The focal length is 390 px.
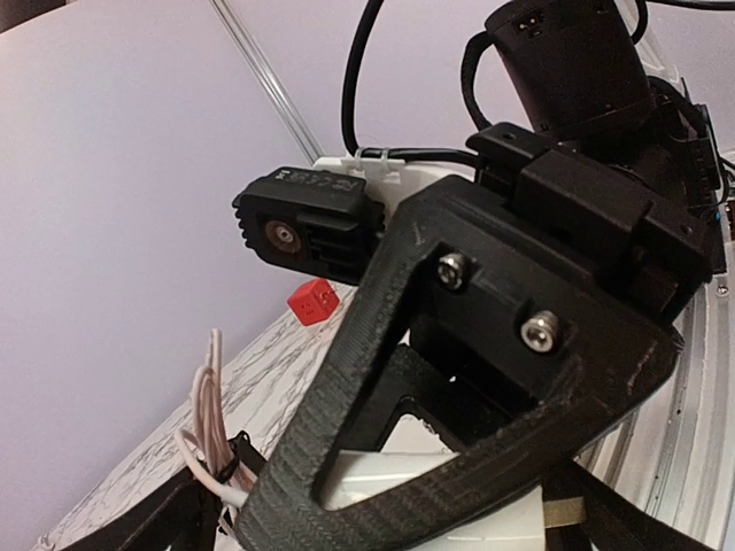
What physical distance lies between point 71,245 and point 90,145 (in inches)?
8.35

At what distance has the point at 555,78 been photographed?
0.114 meters

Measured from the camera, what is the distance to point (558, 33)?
0.339 ft

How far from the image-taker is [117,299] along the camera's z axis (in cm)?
64.7

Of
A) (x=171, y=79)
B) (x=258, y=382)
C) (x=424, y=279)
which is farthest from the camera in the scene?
(x=171, y=79)

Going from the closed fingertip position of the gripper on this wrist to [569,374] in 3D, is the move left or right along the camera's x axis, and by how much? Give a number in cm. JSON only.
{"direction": "right", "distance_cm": 3.2}

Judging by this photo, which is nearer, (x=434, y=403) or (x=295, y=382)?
(x=434, y=403)

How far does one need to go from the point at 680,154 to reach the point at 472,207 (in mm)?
128

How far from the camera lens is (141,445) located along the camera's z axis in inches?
23.96

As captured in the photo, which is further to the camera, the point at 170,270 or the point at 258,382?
the point at 170,270

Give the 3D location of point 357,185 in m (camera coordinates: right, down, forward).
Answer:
(-0.006, -0.033, 0.128)

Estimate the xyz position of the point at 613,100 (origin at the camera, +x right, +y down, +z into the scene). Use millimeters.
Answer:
(82, -63, 106)

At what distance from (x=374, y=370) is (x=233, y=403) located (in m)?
0.572

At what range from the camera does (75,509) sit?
50.2cm

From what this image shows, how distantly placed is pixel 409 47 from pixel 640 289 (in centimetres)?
70.2

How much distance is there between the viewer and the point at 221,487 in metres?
0.083

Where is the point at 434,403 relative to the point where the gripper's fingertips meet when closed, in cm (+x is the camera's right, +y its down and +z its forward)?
(1.6, -1.8, 1.5)

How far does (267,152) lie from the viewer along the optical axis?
2.883ft

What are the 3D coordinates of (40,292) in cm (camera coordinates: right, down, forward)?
(-63.3, 1.7, 54.8)

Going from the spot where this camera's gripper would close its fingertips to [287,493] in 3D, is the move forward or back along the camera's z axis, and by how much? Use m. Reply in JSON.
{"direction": "back", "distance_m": 0.036}

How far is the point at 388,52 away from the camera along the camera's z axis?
2.144 ft

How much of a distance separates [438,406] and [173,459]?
55.3 centimetres

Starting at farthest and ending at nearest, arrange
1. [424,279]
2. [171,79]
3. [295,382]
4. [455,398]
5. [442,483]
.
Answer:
[171,79] → [295,382] → [455,398] → [424,279] → [442,483]

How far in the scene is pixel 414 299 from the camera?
3.01 inches

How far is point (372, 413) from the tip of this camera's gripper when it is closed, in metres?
0.021

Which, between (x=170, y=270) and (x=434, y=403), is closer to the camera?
(x=434, y=403)

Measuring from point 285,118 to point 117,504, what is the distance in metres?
0.911
